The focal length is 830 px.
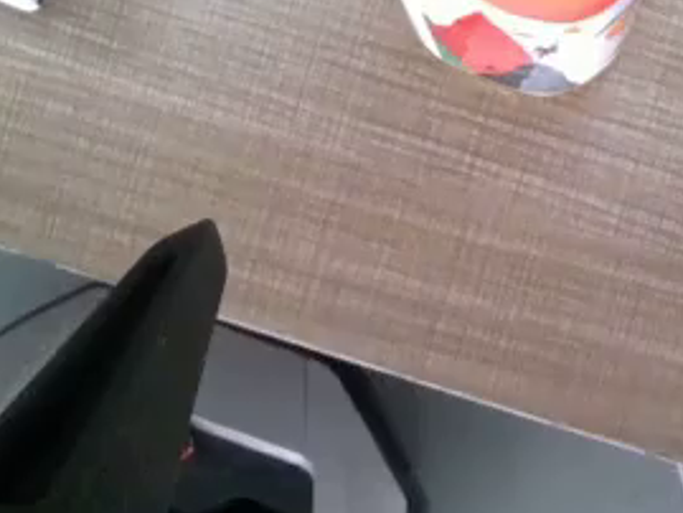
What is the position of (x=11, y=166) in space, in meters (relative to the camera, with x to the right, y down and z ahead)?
(-0.098, -0.027, 0.270)

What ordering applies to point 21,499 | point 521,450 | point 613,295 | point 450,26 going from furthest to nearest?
1. point 521,450
2. point 613,295
3. point 450,26
4. point 21,499

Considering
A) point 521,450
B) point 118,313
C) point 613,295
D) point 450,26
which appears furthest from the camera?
point 521,450

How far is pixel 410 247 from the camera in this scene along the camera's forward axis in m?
0.246

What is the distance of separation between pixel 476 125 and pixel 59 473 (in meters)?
0.182

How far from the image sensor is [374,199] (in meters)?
0.248

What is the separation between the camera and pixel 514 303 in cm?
24.0

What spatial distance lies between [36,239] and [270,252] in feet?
0.236

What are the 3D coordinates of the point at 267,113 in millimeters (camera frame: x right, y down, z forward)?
(-21, -43, 254)

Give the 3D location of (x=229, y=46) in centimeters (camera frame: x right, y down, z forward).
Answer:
(-3.2, -6.2, 25.6)

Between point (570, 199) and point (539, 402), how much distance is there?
61 mm

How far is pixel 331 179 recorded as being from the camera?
0.251 m

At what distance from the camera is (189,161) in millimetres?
259

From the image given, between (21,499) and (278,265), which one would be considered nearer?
(21,499)

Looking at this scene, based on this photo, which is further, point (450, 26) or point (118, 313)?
point (450, 26)

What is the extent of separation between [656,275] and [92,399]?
0.184 metres

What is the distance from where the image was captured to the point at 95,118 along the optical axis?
26.5cm

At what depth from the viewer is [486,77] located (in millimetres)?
241

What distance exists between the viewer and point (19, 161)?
26.9 centimetres

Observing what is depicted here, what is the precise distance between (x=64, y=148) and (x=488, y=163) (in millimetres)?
128

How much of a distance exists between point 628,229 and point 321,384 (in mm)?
739

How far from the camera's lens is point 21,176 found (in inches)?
10.60

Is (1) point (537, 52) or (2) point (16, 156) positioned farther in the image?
(2) point (16, 156)
